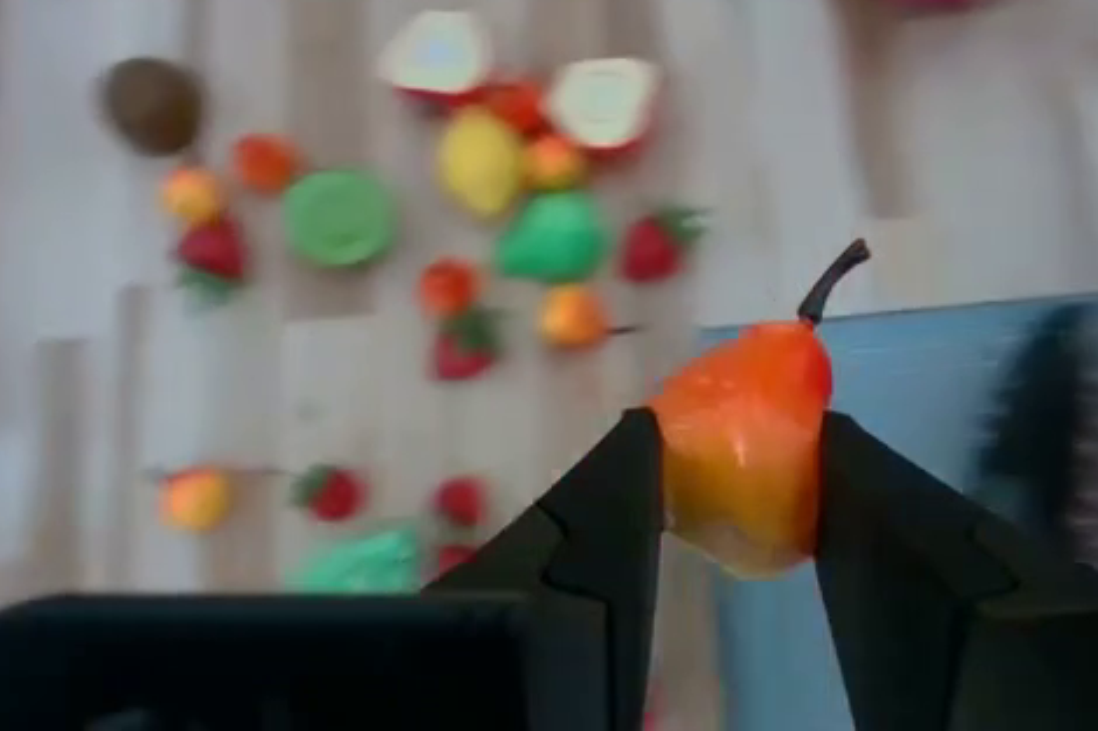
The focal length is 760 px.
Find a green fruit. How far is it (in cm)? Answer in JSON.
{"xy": [552, 248], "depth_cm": 38.5}
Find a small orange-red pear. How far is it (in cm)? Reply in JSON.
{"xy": [739, 407], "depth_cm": 9.7}
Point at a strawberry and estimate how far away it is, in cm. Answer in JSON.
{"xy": [659, 239], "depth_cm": 38.0}
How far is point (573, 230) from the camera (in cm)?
38.4
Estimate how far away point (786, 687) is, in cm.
25.5
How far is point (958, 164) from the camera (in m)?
0.414
